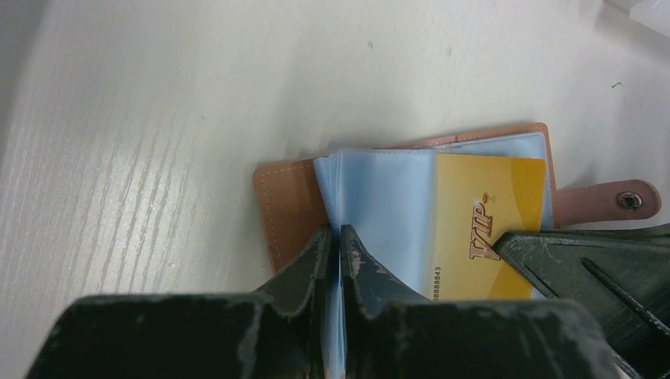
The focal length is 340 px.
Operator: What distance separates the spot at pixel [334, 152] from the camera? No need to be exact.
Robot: It's 15 cm away.
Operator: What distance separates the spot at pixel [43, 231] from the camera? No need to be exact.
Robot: It's 12 cm away.
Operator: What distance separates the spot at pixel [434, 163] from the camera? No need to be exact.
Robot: It's 16 cm away.
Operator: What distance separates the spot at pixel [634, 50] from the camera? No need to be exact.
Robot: It's 21 cm away.
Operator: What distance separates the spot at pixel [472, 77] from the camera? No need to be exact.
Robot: It's 18 cm away.
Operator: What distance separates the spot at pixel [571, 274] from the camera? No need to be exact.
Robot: It's 15 cm away.
